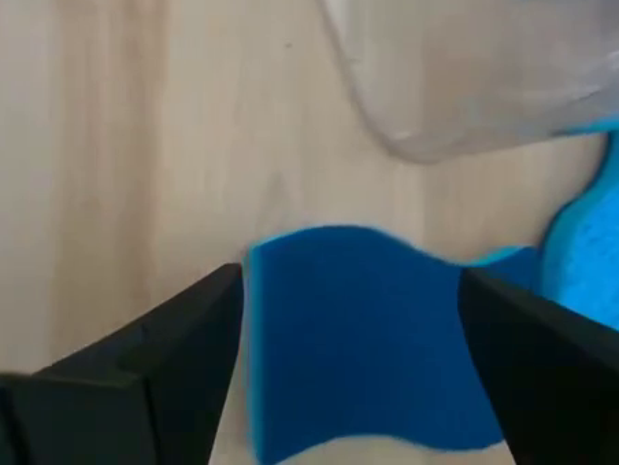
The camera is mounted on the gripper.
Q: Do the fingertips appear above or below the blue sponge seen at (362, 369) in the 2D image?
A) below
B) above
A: B)
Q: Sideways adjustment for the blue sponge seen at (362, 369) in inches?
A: Right by 0.2 inches
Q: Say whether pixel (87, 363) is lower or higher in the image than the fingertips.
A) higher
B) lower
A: B)
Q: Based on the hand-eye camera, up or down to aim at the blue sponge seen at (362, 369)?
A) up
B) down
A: B)
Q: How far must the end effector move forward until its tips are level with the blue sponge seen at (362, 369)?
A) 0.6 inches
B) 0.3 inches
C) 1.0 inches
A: C)
